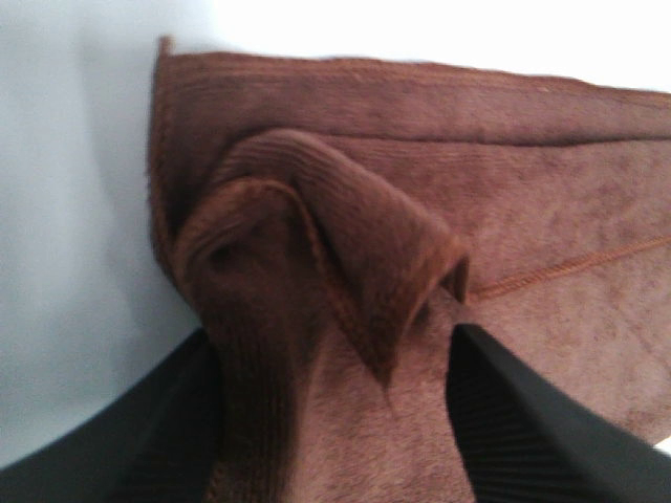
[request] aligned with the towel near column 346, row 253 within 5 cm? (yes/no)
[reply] Yes.
